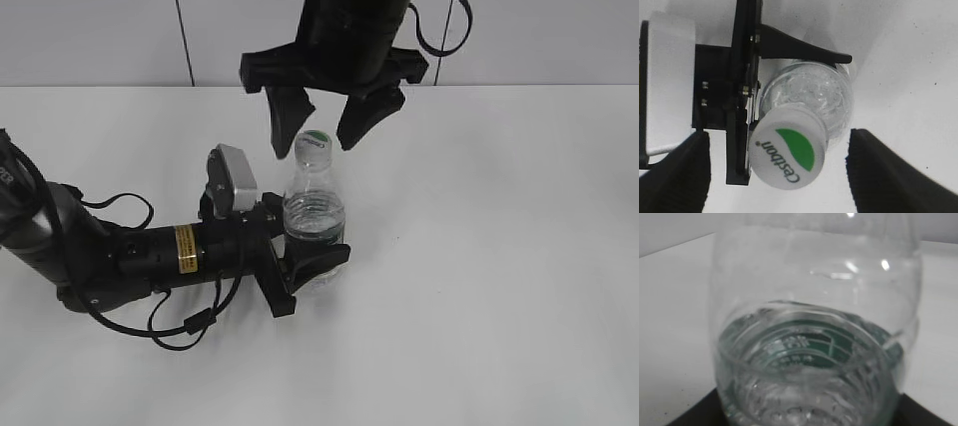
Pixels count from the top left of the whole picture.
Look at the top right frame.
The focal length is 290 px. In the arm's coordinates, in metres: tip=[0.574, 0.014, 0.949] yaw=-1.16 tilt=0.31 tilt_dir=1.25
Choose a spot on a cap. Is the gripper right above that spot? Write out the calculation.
Cap: at (789, 147)
Spot straight below the gripper: (779, 152)
Gap right in the image: about 0.005 m
Gap up in the image: about 0.007 m
Image right, in the arm's axes = (cos(yaw), sin(yaw)) = (cos(-1.16), sin(-1.16)) = (0.399, -0.917)
Image up, in the arm's axes = (-sin(yaw), cos(yaw)) = (0.917, 0.399)
Move = gap right * image right + gap up * image up = 0.005 * (0.399, -0.917) + 0.007 * (0.917, 0.399) = (0.008, -0.002) m
Target = tip + move = (0.574, 0.014) + (0.008, -0.002) = (0.582, 0.012) m
Length of the move = sqrt(0.008^2 + (-0.002)^2) = 0.008 m
Lined up (within 0.02 m)? 0.008 < 0.02, so yes
